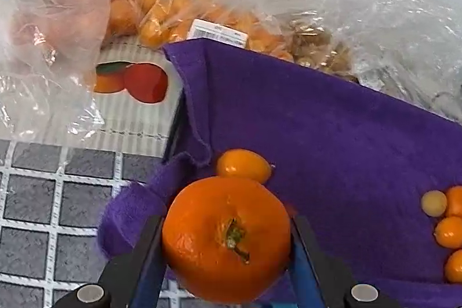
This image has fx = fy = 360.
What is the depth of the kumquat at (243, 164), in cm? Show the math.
Actual size: about 4.3 cm
Edge pixels: (217, 159), (272, 170)
Apparent size = sqrt((272 - 217)^2 + (170 - 159)^2) = 56 px
Distance from the camera = focal length * actual size / apparent size = 360 * 4.3 / 56 = 27.6 cm
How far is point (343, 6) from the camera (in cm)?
38.4
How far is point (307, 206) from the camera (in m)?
0.279
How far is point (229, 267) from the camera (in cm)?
9.3
